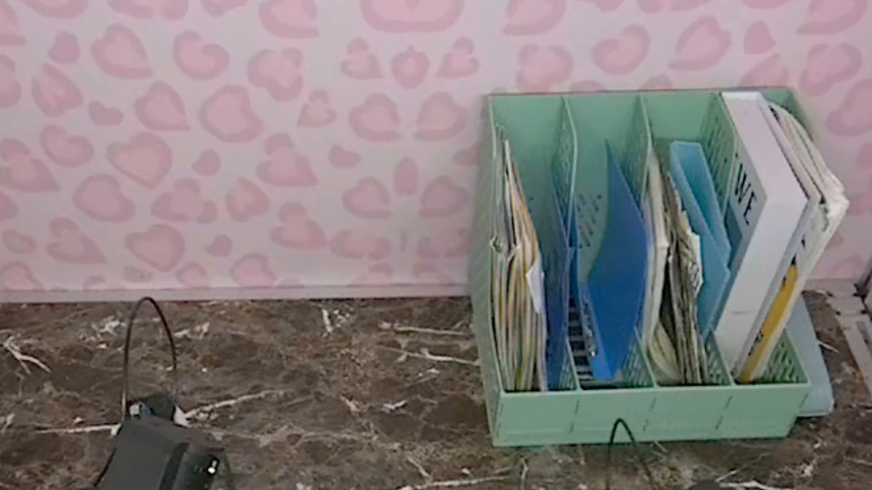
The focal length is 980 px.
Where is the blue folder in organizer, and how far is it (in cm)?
(620, 336), 115.2 cm
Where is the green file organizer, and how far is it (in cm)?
(638, 269), 100.2 cm
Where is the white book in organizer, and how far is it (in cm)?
(755, 314), 106.0 cm
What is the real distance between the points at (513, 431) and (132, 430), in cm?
56.5
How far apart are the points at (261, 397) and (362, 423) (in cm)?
12.2
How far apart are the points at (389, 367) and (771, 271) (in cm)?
42.7
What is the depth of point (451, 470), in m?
1.07
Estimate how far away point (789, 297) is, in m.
1.00
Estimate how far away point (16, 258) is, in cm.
123.2
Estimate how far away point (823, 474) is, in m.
1.07
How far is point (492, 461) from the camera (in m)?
1.08
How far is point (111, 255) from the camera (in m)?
1.23
